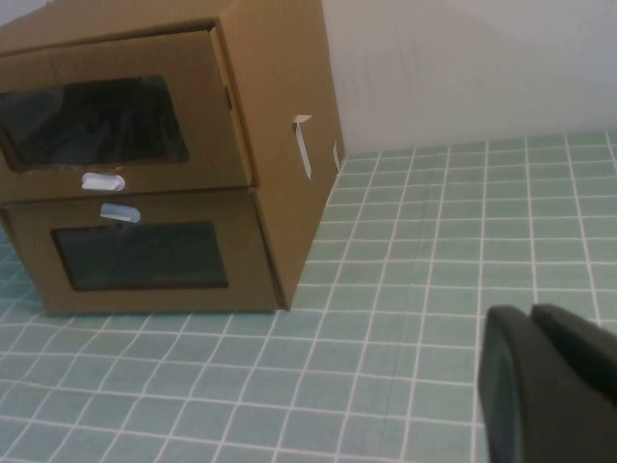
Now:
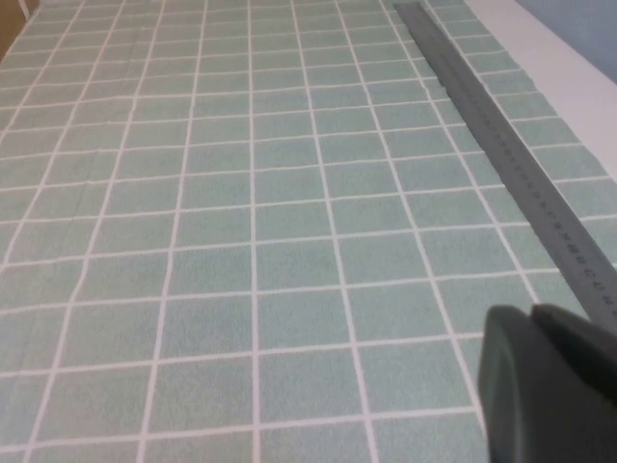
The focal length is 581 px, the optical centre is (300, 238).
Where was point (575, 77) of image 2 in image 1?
out of view
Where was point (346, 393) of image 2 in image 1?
out of view
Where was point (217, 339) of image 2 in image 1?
out of view
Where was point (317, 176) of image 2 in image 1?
hidden
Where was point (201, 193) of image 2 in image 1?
hidden
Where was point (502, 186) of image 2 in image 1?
out of view
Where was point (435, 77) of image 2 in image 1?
out of view
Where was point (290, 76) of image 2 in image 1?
[571, 248]
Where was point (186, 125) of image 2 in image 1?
[476, 294]
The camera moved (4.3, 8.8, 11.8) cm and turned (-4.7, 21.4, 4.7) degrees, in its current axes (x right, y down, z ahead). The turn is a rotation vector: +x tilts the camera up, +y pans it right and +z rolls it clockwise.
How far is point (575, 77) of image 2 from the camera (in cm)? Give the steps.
In image 1: out of view, so can't triangulate
Depth by eye ≈ 48.0 cm
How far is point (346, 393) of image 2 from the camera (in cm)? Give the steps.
In image 1: out of view, so can't triangulate
Depth by eye ≈ 26.3 cm
